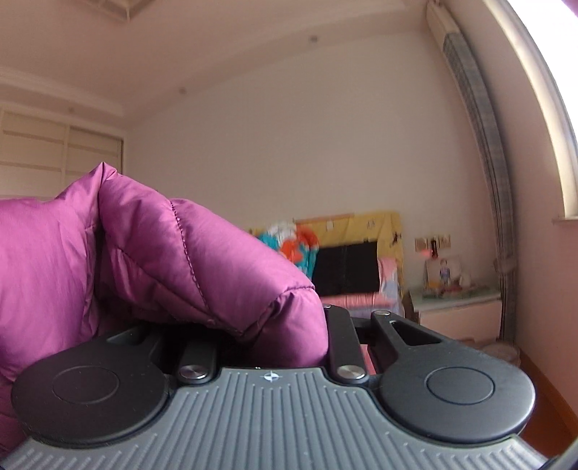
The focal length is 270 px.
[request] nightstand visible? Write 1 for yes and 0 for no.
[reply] 1
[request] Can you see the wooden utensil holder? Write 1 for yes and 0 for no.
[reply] 0
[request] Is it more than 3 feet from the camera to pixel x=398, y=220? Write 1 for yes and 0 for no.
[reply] 1
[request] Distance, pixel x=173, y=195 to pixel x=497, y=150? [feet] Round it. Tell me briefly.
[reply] That's roughly 8 feet.
